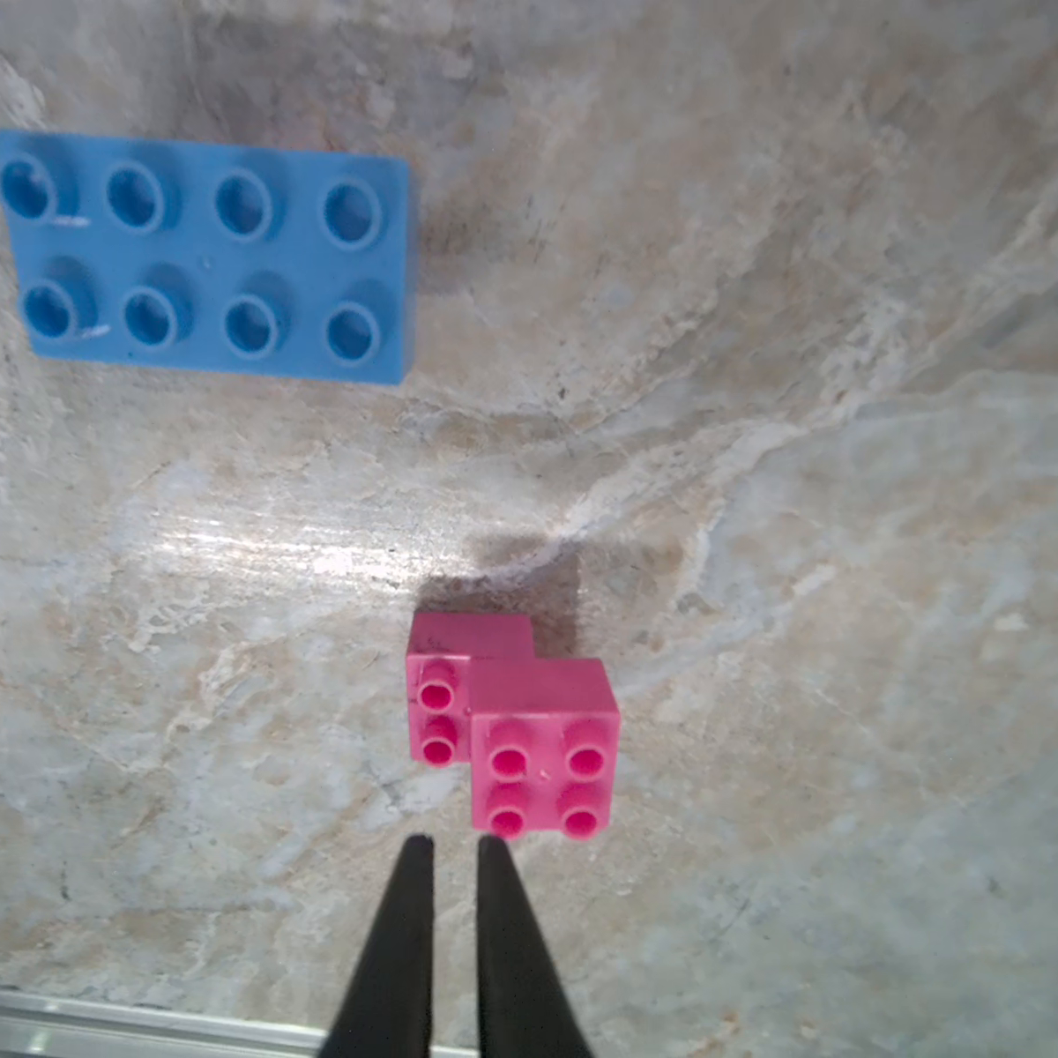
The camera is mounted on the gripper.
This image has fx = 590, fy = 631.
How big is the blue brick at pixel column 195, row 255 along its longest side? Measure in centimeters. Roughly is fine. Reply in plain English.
A ruler laid along the blue brick at pixel column 195, row 255 would read about 6 cm.
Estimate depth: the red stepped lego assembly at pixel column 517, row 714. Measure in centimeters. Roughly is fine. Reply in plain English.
The camera sees the red stepped lego assembly at pixel column 517, row 714 at a depth of 12 cm.
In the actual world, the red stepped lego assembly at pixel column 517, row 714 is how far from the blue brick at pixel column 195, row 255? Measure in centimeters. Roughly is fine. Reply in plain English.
The 3D distance between the red stepped lego assembly at pixel column 517, row 714 and the blue brick at pixel column 195, row 255 comes to 10 cm.
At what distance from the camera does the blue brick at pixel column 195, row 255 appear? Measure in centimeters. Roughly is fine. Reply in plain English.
The distance from the camera to the blue brick at pixel column 195, row 255 comes out to 9 cm.
